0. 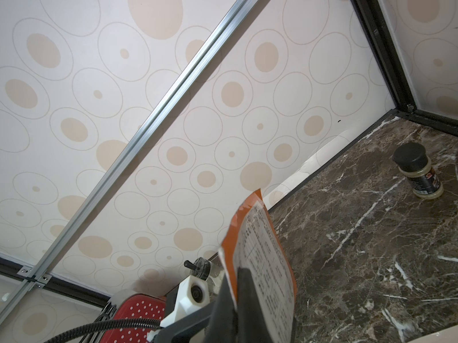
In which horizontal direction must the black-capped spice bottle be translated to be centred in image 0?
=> Left.
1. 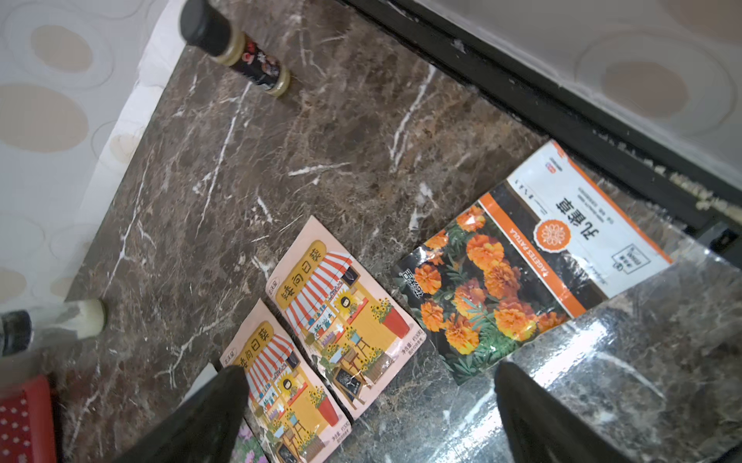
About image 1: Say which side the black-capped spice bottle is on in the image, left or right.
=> Left.
